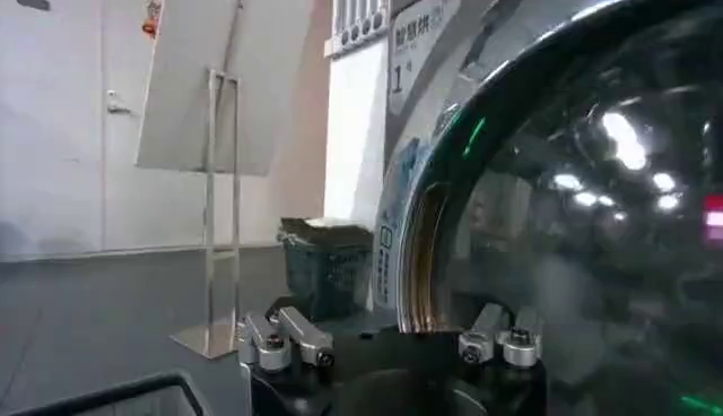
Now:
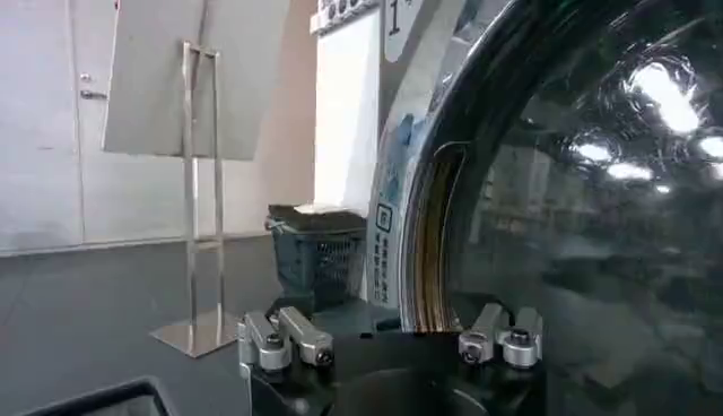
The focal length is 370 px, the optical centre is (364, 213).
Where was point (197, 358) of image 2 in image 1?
[213, 360]
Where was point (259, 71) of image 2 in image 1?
[276, 94]
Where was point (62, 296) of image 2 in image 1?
[86, 300]
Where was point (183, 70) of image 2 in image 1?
[209, 95]
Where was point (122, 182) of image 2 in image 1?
[141, 192]
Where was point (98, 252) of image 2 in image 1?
[117, 259]
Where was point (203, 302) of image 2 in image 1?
[219, 308]
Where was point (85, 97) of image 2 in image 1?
[111, 112]
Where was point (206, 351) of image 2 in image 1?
[221, 353]
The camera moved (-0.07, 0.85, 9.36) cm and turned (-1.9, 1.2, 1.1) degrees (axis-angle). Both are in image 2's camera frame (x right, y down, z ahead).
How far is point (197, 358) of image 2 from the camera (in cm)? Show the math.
Same point in image 1: (213, 360)
Lens distortion: small
Without the rotation = (213, 360) rotated by (1.9, -1.2, -1.1) degrees = (209, 350)
Disparity in x = 209 - 197 = 12 px
Pixels from centre = 209 - 364 = -155 px
Depth = (focal length · move right - pixels from centre · move ahead) / disparity = (370 · (-0.07) - (-155) · 9.36) / 12 = (-25.9 - (-1450.8)) / 12 = 1424.9 / 12 = 118.7 cm
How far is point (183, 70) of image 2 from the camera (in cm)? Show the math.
Same point in image 1: (209, 95)
Lens distortion: small
Without the rotation = (209, 95) rotated by (1.9, -1.2, -1.1) degrees = (196, 83)
Disparity in x = 196 - 183 = 13 px
Pixels from centre = 196 - 364 = -168 px
Depth = (focal length · move right - pixels from centre · move ahead) / disparity = (370 · (-0.07) - (-168) · 9.36) / 13 = (-25.9 - (-1572.48)) / 13 = 1546.58 / 13 = 119.0 cm
